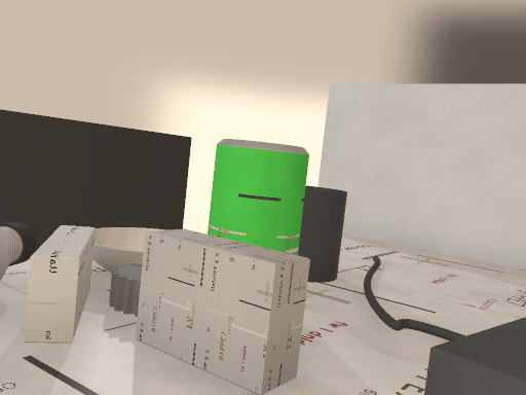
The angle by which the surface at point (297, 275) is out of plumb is 0°.
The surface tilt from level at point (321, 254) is 90°.
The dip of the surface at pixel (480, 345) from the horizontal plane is 0°.
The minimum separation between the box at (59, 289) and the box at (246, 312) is 3.3 centimetres.
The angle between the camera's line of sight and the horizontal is 4°.
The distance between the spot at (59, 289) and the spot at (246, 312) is 10.5 centimetres.
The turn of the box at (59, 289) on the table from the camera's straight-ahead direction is 14°.
